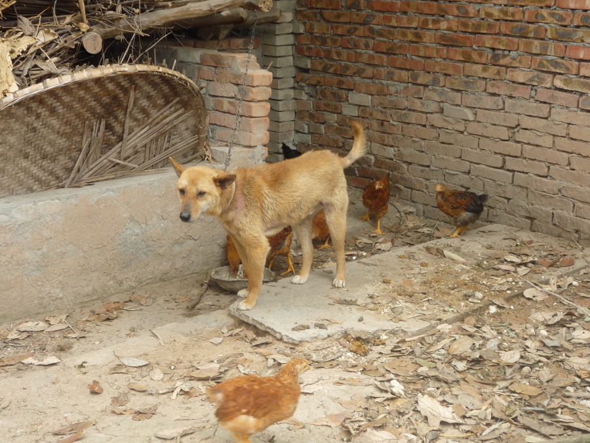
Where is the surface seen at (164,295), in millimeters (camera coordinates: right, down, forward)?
(-1049, 597, 5327)

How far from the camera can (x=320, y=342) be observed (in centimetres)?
415

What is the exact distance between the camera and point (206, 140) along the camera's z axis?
5.79 meters

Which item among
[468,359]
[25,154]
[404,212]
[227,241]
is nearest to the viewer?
[468,359]

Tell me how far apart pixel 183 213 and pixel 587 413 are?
2.49 metres

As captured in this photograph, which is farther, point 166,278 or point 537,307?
point 166,278

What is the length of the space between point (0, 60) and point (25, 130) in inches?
19.5

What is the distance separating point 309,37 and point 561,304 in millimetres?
4083

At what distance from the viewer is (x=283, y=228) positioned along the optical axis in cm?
493

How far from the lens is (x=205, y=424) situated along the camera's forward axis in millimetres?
3345

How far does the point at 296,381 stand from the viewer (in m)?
3.14

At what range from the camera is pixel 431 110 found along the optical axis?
637cm

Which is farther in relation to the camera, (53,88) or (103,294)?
(103,294)

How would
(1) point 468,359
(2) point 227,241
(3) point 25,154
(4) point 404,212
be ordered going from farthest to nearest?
(4) point 404,212 → (2) point 227,241 → (3) point 25,154 → (1) point 468,359

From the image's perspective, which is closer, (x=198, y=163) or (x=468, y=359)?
(x=468, y=359)

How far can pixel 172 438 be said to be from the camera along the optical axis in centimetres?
320

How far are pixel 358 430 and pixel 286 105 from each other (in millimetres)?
4922

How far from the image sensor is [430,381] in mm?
3700

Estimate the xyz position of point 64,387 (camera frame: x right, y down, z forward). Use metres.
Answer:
(-1.34, 0.96, 3.83)

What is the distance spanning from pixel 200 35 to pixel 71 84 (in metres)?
2.05

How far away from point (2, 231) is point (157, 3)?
218cm

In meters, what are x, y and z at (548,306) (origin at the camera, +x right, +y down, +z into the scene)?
(1.75, 0.58, 4.61)

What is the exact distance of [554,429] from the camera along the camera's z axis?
327 centimetres
